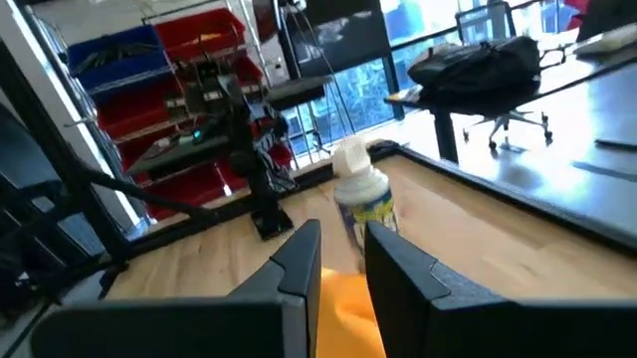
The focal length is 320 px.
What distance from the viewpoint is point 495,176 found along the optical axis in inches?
93.17

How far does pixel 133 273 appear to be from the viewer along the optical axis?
686 millimetres

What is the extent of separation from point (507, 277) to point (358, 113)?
3528 mm

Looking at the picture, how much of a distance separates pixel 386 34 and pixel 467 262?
3743mm

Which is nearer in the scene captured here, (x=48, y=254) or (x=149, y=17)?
(x=48, y=254)

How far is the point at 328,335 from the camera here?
33.4 cm

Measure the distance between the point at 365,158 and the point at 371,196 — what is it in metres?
0.042

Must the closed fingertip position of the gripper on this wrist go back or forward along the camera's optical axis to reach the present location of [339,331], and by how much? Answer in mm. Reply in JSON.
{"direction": "forward", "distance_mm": 217}

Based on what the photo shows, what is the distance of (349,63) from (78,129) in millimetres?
2671

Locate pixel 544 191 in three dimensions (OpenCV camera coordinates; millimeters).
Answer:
(1420, 74, 2018)

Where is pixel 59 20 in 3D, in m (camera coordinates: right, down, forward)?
(-1.953, -1.193, 2.389)

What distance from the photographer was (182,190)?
2507 mm

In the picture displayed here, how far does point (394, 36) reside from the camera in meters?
3.721

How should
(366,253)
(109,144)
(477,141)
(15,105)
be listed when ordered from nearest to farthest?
(366,253) → (15,105) → (109,144) → (477,141)

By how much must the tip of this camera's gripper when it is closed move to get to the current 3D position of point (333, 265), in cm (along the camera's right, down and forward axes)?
(1.1, 11.6, 40.0)

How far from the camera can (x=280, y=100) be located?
3.880 ft

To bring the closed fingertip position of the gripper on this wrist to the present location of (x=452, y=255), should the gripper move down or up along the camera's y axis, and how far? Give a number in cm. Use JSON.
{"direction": "down", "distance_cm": 8.8}

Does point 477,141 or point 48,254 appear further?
point 477,141

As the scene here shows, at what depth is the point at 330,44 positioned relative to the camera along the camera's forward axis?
140.61 inches

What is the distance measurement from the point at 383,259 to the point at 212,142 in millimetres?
1177

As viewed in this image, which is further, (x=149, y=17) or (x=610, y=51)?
(x=149, y=17)

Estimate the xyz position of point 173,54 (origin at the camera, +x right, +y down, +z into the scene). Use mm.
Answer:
(-1134, -972, 2479)

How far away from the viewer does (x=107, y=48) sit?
231.6 centimetres

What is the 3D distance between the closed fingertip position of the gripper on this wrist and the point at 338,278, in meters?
0.270

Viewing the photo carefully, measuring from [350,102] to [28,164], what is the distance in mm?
2933

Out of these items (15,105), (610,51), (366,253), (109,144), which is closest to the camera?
(366,253)

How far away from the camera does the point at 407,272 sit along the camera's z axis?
6.9 cm
